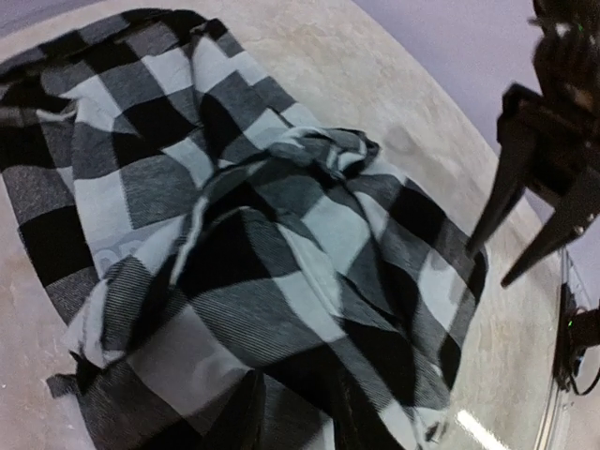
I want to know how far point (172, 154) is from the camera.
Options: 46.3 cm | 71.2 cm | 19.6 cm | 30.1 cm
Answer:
19.6 cm
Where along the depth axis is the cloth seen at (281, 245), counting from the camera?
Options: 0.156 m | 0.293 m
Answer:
0.156 m
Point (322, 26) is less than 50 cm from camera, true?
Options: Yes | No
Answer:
Yes
